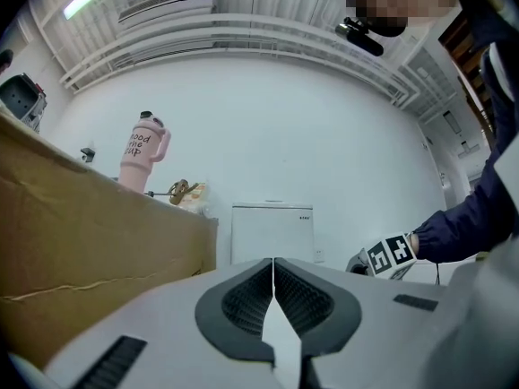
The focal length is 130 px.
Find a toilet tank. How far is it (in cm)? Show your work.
Location: (274, 231)
Endpoints: (231, 232), (314, 230)
Span in the image = √((314 - 231)² + (232 - 230)²) = 83 px
Actual span ≈ 35.2 cm
Distance = focal length · actual span / span in the image = 130 · 35.2 / 83 = 55.1 cm
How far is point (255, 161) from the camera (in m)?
0.856
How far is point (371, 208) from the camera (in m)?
0.959
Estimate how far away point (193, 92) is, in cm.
92.1
